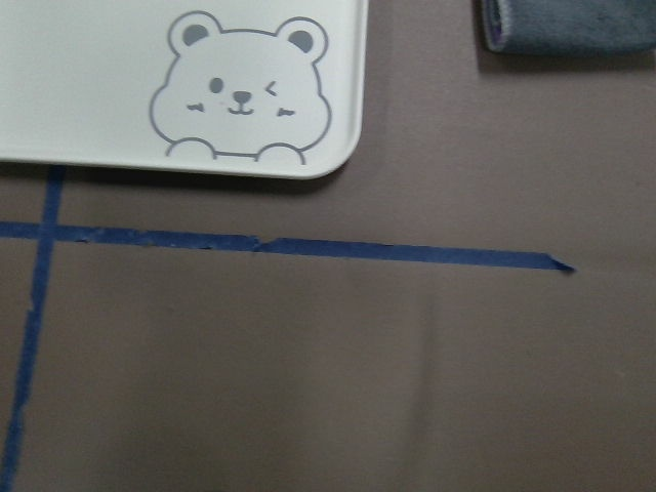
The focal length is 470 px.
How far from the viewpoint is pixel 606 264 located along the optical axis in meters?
0.291

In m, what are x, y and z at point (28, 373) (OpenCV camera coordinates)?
(-0.176, 0.076, 0.276)

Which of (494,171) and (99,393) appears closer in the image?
(99,393)

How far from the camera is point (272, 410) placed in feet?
0.907

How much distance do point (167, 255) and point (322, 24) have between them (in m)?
0.178

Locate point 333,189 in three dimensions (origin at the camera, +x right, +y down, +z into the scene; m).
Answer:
(0.003, -0.034, 0.294)

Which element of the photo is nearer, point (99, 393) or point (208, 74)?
point (99, 393)

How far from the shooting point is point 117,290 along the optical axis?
28.4 cm

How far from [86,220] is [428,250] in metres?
0.210

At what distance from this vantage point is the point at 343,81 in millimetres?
303

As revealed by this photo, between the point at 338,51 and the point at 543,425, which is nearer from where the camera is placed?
the point at 543,425

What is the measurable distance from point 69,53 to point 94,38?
19mm

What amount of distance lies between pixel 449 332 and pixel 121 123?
0.239 metres

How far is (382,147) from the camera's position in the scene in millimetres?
299

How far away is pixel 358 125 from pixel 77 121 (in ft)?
0.574

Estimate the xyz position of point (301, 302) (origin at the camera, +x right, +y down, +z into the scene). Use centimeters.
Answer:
(-1.6, 3.5, 28.5)

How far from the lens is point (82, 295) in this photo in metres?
0.283

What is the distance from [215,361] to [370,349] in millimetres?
92

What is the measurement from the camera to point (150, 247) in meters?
0.287

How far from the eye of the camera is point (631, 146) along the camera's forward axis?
302 millimetres

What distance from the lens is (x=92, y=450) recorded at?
27.2cm
